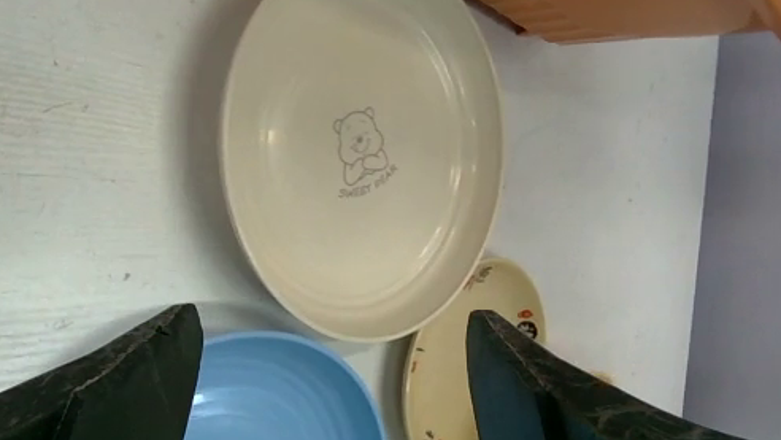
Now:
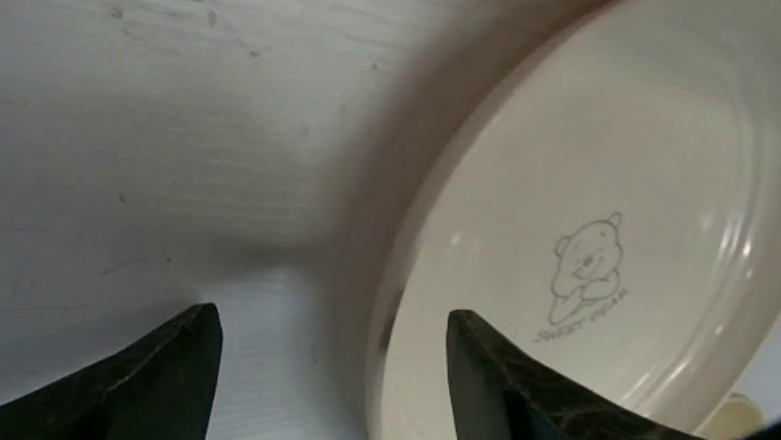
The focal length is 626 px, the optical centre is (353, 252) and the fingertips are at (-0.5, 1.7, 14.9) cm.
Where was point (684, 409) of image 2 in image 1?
[460, 263]
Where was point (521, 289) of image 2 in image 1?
[319, 155]
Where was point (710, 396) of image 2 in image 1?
[473, 253]
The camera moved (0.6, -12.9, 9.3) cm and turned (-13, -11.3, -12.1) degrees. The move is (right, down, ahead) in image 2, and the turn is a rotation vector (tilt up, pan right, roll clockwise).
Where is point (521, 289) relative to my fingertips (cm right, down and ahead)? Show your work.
Match in image 1: (319, 155)
Lens distortion: small
With the camera's turn undone = (319, 155) rotated by (13, 11.3, 12.1) degrees = (483, 8)
Disparity in y = 8 - 289 = -281 px
Pixels from centre = 8 - 252 = -244 px
Depth = (focal length × move down - pixels from centre × move ahead) / disparity = (626 × (-12.9) - (-244) × 9.3) / (-281) = (-8075.4 - (-2269.2)) / (-281) = -5806.2 / (-281) = 20.7 cm
Right of the camera = (x - centre x) × depth / focal length = (521 - 353) × 20.7 / 626 = 5.6 cm
Down from the camera = (y - centre y) × depth / focal length = (289 - 252) × 20.7 / 626 = 1.2 cm
From the fingertips = (right, down, depth) - fingertips = (5.6, 1.2, 20.7) - (-0.5, 1.7, 14.9) = (6.1, -0.5, 5.8) cm
Would the fingertips close on that exact spot? no
